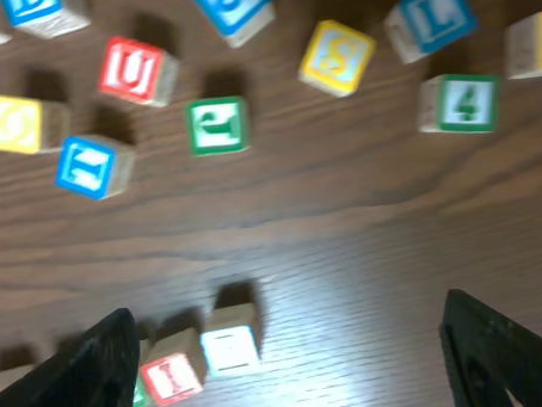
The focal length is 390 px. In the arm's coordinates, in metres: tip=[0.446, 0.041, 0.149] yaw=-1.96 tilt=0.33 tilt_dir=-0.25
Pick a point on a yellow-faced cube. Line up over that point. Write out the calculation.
Yellow-faced cube: pixel (28, 122)
Where the gripper would land: (290, 220)
Error right in the picture ≈ -0.149 m
Error up in the picture ≈ 0.061 m
Picture right, in the arm's axes = (cos(yaw), sin(yaw)) = (cos(-1.96), sin(-1.96)) = (-0.379, -0.925)
Picture up, in the arm's axes = (-sin(yaw), cos(yaw)) = (0.925, -0.379)
Move = error right × picture right + error up × picture up = -0.149 × (-0.379, -0.925) + 0.061 × (0.925, -0.379) = (0.113, 0.115) m
New position = tip + move = (0.446, 0.041) + (0.113, 0.115) = (0.559, 0.156) m
Distance to move = √(0.113² + 0.115²) = 0.161 m
Already lined up (within 0.02 m)? 0.161 ≥ 0.02, so no
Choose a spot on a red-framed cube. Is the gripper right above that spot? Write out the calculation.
Red-framed cube: pixel (140, 71)
Where the gripper would land: (290, 220)
Error right in the picture ≈ -0.083 m
Error up in the picture ≈ 0.088 m
Picture right, in the arm's axes = (cos(yaw), sin(yaw)) = (cos(-1.96), sin(-1.96)) = (-0.379, -0.925)
Picture up, in the arm's axes = (-sin(yaw), cos(yaw)) = (0.925, -0.379)
Move = error right × picture right + error up × picture up = -0.083 × (-0.379, -0.925) + 0.088 × (0.925, -0.379) = (0.113, 0.043) m
New position = tip + move = (0.446, 0.041) + (0.113, 0.043) = (0.559, 0.084) m
Distance to move = √(0.113² + 0.043²) = 0.121 m
Lined up (within 0.02 m)? 0.121 ≥ 0.02, so no
